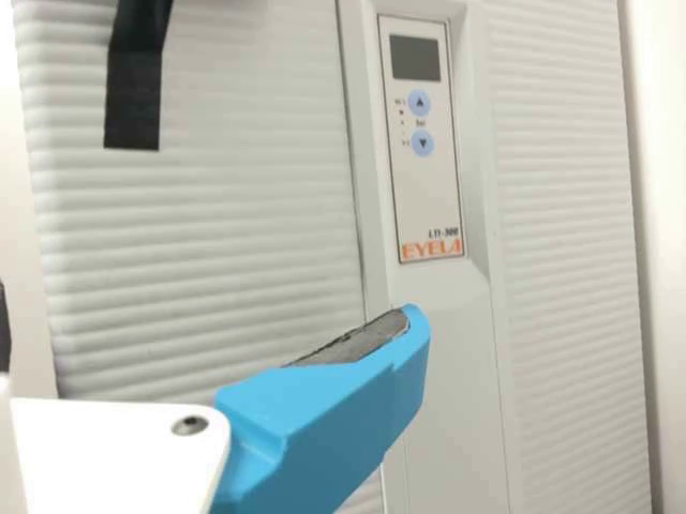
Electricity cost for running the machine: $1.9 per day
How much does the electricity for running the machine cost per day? The electricity costs $1.9 per day.
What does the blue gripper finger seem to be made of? Plastic, with a dark grey pad
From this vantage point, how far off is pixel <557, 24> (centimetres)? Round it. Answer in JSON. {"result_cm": 21}
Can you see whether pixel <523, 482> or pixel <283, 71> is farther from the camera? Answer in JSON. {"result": "pixel <523, 482>"}
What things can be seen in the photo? Ridged pale machine, button panel, black strip, gripper
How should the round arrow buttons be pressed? Gently, one at a time
